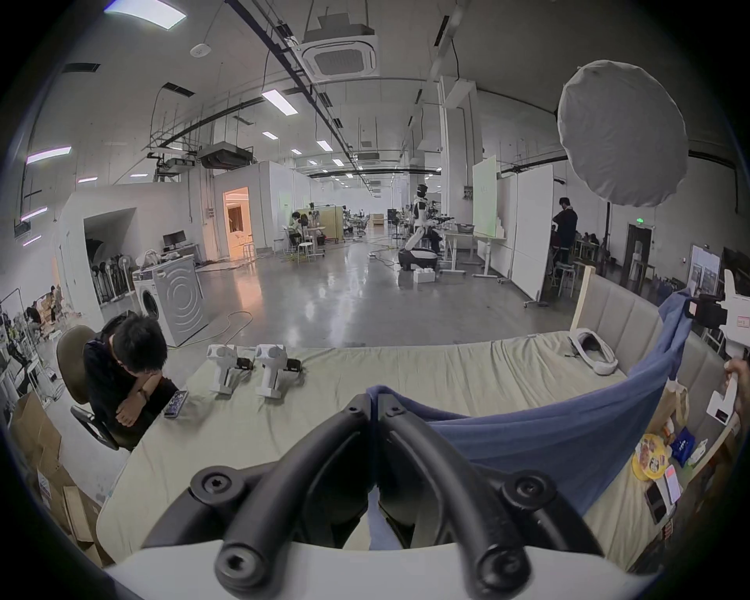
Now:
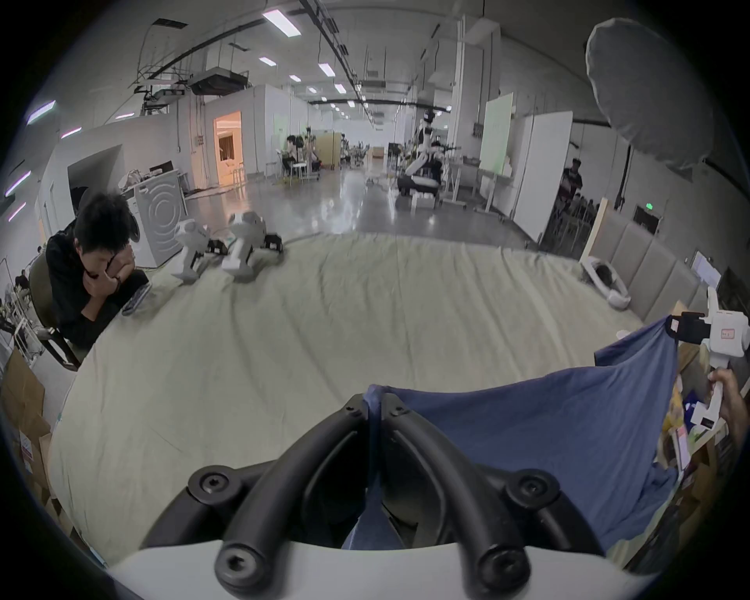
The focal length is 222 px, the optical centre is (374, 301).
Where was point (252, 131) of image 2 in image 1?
[259, 206]
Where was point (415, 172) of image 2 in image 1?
[415, 246]
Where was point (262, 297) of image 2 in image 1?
[290, 423]
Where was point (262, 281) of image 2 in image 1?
[289, 402]
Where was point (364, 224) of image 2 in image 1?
[370, 304]
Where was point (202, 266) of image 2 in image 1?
[232, 380]
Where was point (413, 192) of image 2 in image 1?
[414, 267]
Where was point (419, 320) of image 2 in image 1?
hidden
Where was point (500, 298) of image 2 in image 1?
[486, 407]
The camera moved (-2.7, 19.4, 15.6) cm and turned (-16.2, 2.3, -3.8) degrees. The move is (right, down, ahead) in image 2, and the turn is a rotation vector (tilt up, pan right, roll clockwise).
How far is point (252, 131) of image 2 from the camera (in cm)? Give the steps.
Same point in image 1: (259, 206)
Lens distortion: too large to triangulate
Depth by eye ≈ 436.5 cm
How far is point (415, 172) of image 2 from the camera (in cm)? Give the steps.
Same point in image 1: (415, 246)
Lens distortion: too large to triangulate
Depth by eye ≈ 336.0 cm
